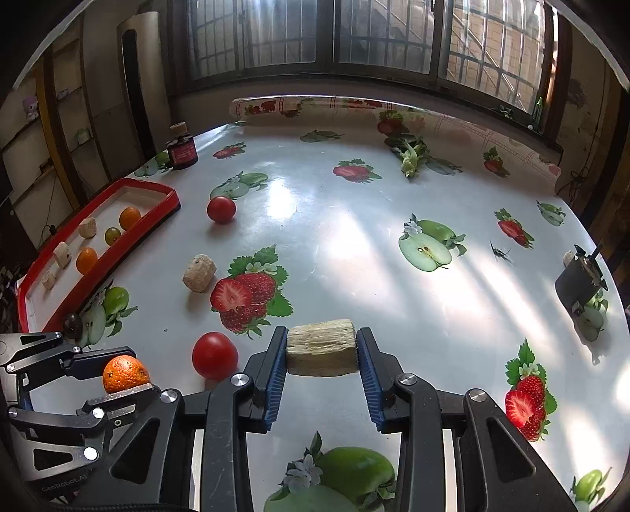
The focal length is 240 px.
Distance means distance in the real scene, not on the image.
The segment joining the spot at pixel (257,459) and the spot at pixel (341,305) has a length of 13.4cm.
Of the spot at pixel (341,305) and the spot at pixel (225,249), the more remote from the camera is the spot at pixel (225,249).
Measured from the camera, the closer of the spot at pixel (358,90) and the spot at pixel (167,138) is the spot at pixel (358,90).
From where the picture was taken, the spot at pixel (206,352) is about 13.7cm away.
